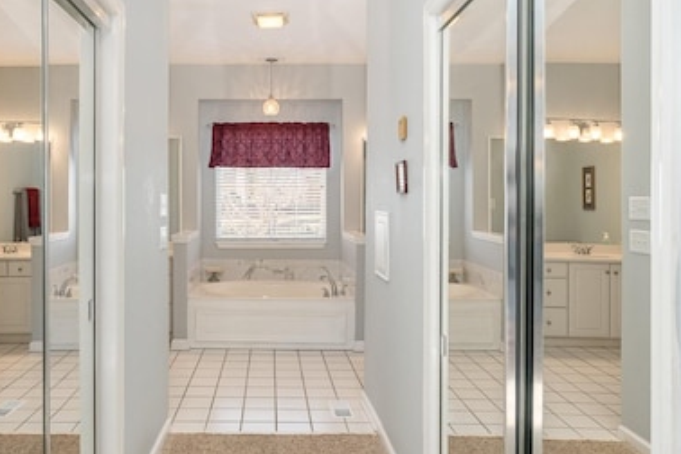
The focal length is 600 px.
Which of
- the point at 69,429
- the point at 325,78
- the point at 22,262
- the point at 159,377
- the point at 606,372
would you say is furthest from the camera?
the point at 325,78

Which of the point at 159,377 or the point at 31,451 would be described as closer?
the point at 31,451

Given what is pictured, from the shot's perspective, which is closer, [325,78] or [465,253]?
[465,253]

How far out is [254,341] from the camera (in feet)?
17.6

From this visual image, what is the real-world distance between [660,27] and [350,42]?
454 cm

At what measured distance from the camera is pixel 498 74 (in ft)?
6.08

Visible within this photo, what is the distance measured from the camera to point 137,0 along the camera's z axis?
2.57 meters

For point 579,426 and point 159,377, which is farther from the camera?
point 159,377

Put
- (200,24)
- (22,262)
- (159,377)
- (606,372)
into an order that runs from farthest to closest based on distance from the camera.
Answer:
(200,24), (159,377), (22,262), (606,372)

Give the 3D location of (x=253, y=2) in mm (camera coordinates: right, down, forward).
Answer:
(-624, -1582, 4188)

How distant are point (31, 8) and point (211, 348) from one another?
4.11 meters

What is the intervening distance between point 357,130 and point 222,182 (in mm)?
1553

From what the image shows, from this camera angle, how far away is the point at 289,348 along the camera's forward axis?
540 centimetres

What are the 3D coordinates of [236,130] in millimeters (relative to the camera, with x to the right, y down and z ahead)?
(-1121, -1033, 6349)

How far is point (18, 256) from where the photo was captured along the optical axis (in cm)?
155

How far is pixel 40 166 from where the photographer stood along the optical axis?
169 cm

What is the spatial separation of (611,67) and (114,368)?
1.88 metres

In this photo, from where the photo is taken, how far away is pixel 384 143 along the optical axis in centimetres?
322

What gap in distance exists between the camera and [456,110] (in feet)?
7.11

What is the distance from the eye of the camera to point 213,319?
17.5 feet

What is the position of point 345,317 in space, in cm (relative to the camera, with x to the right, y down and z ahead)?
(2, 81, 544)

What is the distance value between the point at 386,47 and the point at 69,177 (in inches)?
74.0

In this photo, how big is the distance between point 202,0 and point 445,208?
2.76 meters
